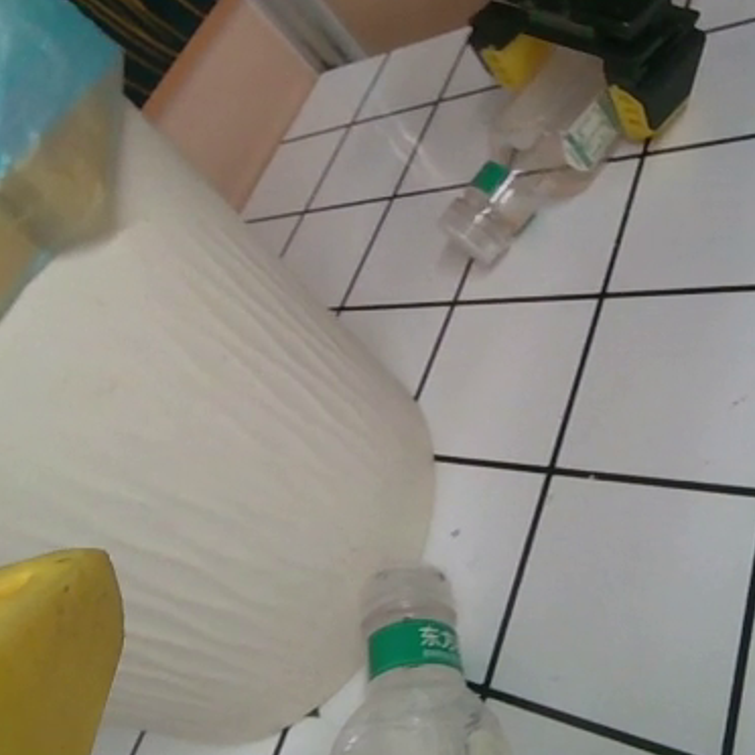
the bin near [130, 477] horizontal side vs hand = left
the green-label bottle separation from fingertips = 9 inches
wrist-cam gripper alignment to the green label = left by 0 inches / down by 7 inches
forward reach from fingertips to the bin = 6 inches
